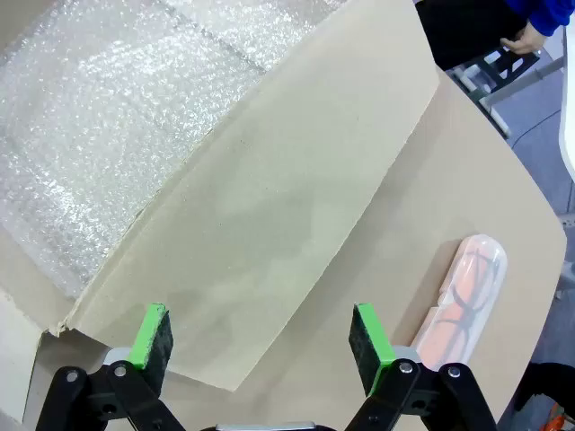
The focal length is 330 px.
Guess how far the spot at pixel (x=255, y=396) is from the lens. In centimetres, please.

The z-distance from the camera to the spot at pixel (x=255, y=396) is 22.9 cm.

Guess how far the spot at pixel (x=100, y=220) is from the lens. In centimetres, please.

The z-distance from the camera to the spot at pixel (x=100, y=220) is 20.1 cm.

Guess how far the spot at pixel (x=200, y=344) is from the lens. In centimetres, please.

The z-distance from the camera to the spot at pixel (x=200, y=344) is 17.3 cm.

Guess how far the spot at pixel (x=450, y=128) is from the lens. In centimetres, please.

The z-distance from the camera to the spot at pixel (x=450, y=128) is 30.2 cm.

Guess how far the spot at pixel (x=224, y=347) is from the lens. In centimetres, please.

The z-distance from the camera to the spot at pixel (x=224, y=347) is 18.6 cm.

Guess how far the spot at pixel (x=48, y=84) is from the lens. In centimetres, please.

The z-distance from the camera to the spot at pixel (x=48, y=84) is 19.9 cm.

